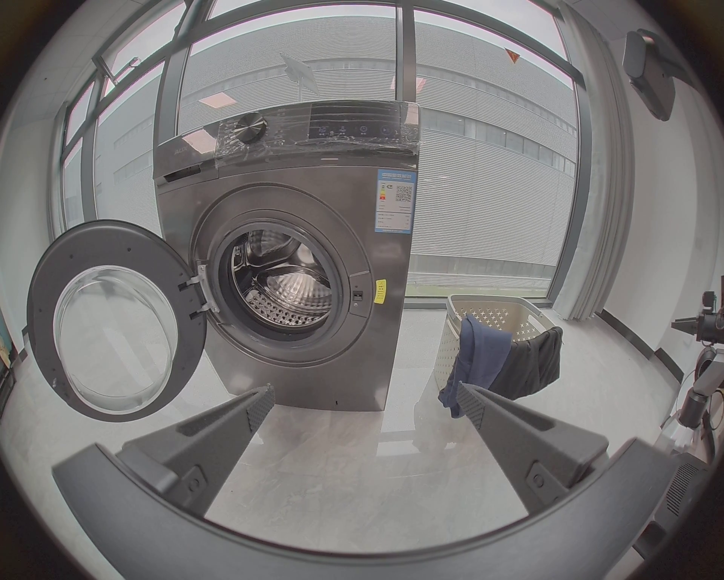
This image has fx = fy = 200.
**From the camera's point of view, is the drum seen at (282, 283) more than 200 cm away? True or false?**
false

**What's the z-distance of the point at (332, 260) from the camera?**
approx. 38.3 cm

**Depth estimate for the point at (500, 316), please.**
approx. 70.8 cm

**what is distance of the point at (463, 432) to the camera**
approx. 52.7 cm

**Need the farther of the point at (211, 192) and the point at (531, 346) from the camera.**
the point at (531, 346)

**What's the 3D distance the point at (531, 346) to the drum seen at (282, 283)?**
approx. 86.2 cm

